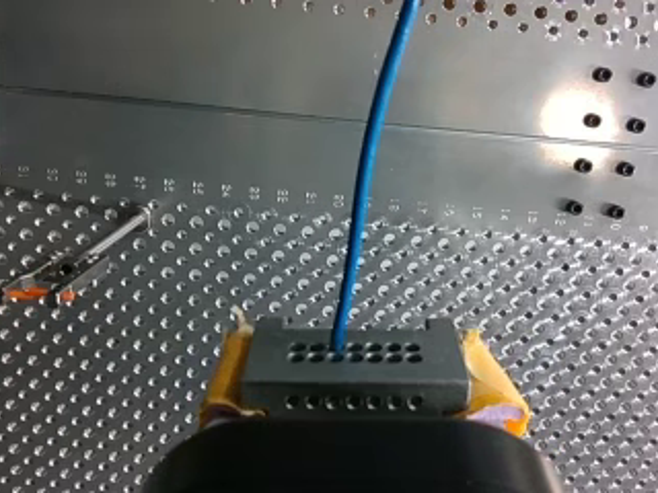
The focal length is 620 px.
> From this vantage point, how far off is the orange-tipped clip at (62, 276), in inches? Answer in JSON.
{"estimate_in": 12.3}
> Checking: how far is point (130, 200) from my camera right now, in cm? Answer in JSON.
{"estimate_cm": 44.3}
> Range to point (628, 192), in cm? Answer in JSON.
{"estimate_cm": 43.5}
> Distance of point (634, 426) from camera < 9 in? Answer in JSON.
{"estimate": false}
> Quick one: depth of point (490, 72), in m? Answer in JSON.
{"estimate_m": 0.414}
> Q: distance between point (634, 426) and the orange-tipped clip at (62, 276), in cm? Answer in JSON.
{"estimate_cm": 43.4}
